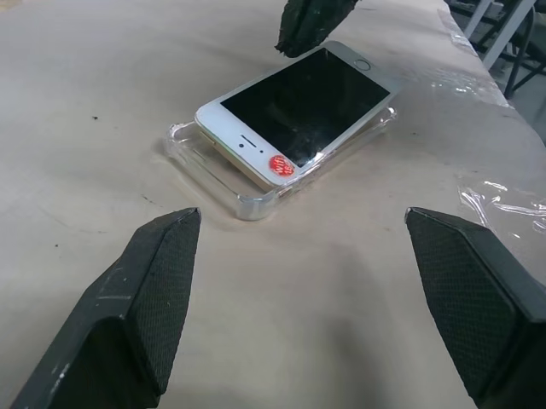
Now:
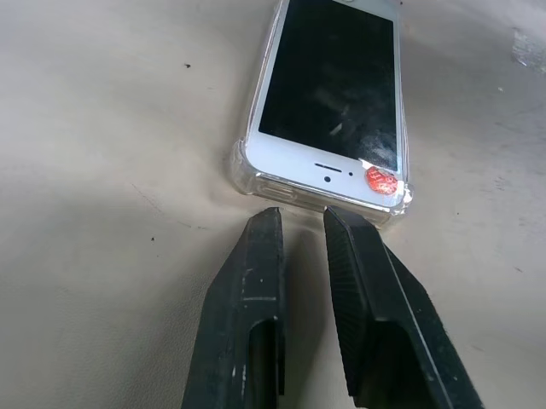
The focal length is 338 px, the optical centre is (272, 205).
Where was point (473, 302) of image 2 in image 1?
[331, 261]
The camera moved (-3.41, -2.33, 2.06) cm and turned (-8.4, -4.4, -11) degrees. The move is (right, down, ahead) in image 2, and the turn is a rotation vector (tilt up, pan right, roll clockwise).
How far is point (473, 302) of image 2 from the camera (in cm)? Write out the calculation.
Match in image 1: (331, 261)
Lens distortion: small
Without the rotation = (331, 261) rotated by (8.4, 4.4, 11) degrees = (350, 224)
Disparity in x = 350 - 473 = -123 px
Pixels from centre = 350 - 272 = 78 px
Depth = (focal length · move right - pixels from centre · move ahead) / disparity = (338 · (-3.41) - 78 · 2.06) / (-123) = (-1152.58 - 160.68) / (-123) = -1313.26 / (-123) = 10.7 cm
